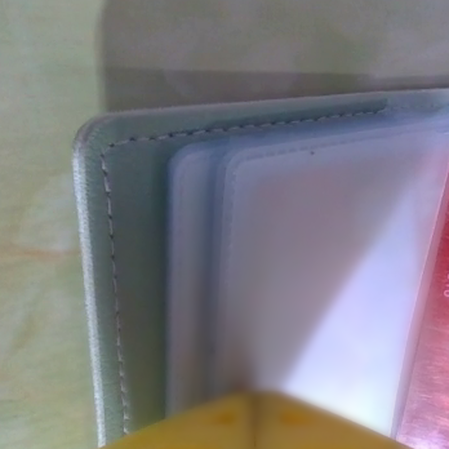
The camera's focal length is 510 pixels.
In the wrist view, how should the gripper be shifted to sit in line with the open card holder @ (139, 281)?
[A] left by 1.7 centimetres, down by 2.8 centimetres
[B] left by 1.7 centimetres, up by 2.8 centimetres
[B] left by 1.7 centimetres, up by 2.8 centimetres
